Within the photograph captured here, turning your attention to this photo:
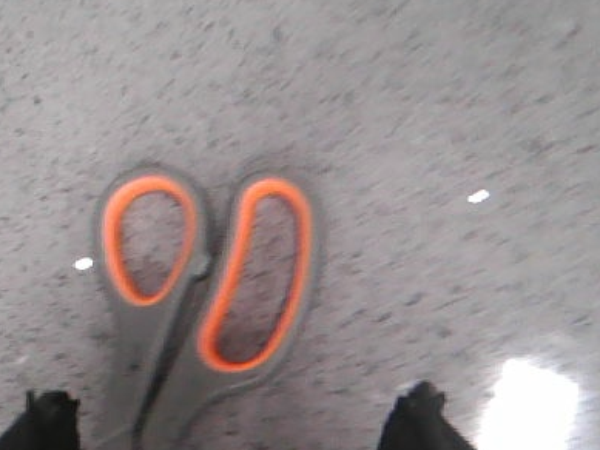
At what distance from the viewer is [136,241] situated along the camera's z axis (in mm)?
262

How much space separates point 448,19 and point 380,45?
2.5 cm

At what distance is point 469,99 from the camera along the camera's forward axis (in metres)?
0.27

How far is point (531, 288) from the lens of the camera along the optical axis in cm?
24.9

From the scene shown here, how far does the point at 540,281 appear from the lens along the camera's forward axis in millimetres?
250

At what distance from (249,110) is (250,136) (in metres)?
0.01

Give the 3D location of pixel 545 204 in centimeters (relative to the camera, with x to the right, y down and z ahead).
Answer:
(7.9, -0.7, 25.7)

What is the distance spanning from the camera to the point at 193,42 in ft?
0.92

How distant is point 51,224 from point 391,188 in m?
0.12

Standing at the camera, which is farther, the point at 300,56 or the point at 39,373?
the point at 300,56

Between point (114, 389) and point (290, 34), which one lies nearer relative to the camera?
point (114, 389)

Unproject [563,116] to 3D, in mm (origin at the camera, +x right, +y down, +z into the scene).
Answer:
(87, -36, 265)

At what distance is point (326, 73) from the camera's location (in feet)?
0.90

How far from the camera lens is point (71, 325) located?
25.5 centimetres

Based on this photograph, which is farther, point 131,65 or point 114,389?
point 131,65

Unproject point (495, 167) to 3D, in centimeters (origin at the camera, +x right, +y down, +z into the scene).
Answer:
(6.5, -1.9, 26.1)

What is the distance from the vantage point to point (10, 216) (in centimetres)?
26.6

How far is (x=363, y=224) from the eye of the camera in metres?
0.26

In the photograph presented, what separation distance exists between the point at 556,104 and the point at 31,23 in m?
0.19

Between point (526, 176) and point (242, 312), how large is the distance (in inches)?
4.09

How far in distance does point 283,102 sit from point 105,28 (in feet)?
0.25
